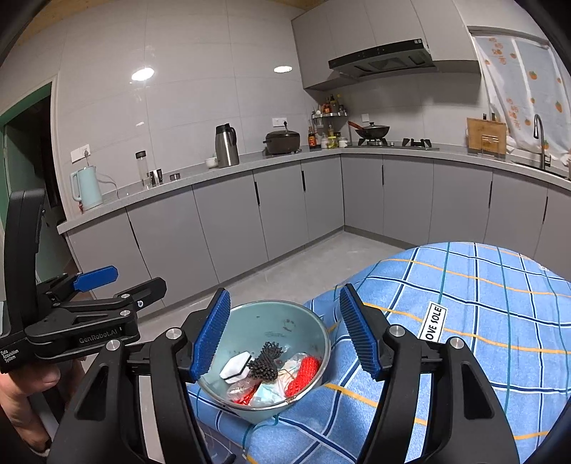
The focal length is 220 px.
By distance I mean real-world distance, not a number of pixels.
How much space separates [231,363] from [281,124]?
2.091 meters

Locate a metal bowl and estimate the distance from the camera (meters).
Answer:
[271, 321], 0.417 meters

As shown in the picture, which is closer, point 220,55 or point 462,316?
point 462,316

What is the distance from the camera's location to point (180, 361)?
0.215 ft

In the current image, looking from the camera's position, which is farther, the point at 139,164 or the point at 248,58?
the point at 248,58

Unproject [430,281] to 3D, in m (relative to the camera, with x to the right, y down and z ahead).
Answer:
(0.280, 0.090, 0.343)

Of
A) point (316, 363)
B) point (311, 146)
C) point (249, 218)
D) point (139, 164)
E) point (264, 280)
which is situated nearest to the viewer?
point (316, 363)

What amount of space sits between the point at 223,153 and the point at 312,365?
3.924 ft

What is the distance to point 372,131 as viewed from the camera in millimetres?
1594

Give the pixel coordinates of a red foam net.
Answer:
[303, 373]

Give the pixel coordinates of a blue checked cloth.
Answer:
(482, 321)

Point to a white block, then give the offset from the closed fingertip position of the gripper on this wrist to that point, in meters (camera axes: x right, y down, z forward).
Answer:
(236,364), offset (-0.089, 0.209, 0.227)

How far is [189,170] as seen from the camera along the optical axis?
1539 mm

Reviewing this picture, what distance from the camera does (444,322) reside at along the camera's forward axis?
0.255 m

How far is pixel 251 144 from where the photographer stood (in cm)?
186.6

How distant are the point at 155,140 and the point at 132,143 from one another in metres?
0.188

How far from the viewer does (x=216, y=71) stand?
1456 millimetres

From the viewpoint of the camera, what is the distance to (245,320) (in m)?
0.406

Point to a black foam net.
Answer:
[266, 362]

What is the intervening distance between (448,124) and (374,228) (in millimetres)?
1168

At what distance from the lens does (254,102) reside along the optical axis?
175.6 centimetres

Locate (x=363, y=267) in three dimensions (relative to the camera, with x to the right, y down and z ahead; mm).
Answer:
(571, 235, 1482)
